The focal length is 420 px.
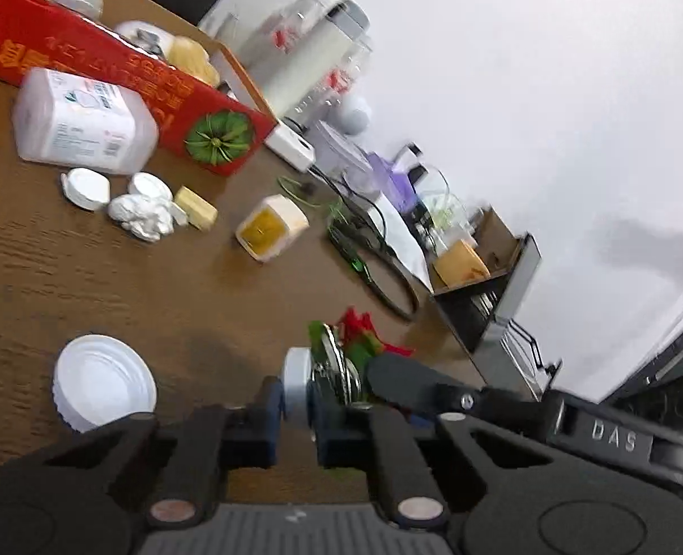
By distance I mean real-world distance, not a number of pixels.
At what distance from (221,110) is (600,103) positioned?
120.3 centimetres

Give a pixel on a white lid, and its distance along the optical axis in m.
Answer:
(104,391), 0.132 m

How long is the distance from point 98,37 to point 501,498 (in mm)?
320

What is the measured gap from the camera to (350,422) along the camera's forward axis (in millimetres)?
100

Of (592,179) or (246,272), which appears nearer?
(246,272)

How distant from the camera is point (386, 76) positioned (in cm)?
76.7

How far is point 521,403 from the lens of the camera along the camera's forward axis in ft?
0.433

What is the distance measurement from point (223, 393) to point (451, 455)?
0.148m

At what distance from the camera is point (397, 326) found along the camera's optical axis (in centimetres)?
45.1

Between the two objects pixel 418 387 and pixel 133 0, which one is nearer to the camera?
pixel 418 387

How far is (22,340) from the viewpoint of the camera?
0.130m

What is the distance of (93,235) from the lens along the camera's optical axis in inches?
7.84

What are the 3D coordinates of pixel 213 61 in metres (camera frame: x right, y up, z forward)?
(-0.156, 0.276, 0.470)

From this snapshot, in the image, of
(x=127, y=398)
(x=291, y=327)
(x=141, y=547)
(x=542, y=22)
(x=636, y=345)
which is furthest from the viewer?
(x=636, y=345)

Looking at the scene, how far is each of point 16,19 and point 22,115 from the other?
0.082 metres

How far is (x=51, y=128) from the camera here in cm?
17.7

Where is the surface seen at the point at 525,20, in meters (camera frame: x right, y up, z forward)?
(0.424, 0.569, 0.752)

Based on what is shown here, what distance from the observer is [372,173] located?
664 millimetres
